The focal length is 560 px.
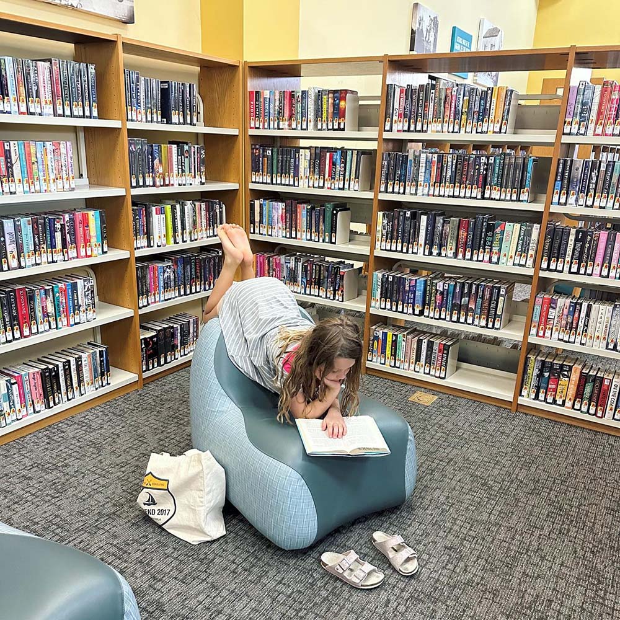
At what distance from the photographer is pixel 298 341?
84.0 inches

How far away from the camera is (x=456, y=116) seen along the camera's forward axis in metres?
3.10

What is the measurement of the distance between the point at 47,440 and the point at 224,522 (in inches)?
45.2

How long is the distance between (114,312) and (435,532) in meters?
2.07

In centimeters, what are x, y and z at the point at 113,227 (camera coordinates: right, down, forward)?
(-111, -47, 317)

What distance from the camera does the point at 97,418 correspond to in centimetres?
302

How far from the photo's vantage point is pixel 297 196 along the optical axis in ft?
13.5

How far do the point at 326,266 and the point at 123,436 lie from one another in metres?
1.66

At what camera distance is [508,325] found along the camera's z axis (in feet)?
10.8

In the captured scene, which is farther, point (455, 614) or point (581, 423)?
point (581, 423)

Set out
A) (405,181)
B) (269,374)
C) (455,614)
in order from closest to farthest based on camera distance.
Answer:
(455,614), (269,374), (405,181)

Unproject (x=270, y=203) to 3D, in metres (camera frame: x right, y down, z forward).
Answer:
(-0.27, -0.73, 3.81)

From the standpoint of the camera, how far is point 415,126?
323 centimetres

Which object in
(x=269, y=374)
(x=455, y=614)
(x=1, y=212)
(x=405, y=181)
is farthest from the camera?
(x=405, y=181)

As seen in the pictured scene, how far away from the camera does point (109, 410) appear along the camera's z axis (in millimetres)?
3107

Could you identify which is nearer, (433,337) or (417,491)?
(417,491)

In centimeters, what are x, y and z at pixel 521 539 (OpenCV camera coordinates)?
(82, 90, 219)

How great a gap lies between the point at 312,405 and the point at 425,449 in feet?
3.10

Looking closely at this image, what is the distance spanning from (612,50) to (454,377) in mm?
1910

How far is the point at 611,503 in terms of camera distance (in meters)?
2.44

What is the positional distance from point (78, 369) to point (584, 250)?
2734 millimetres

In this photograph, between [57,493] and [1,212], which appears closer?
[57,493]

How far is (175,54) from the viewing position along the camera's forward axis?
321cm
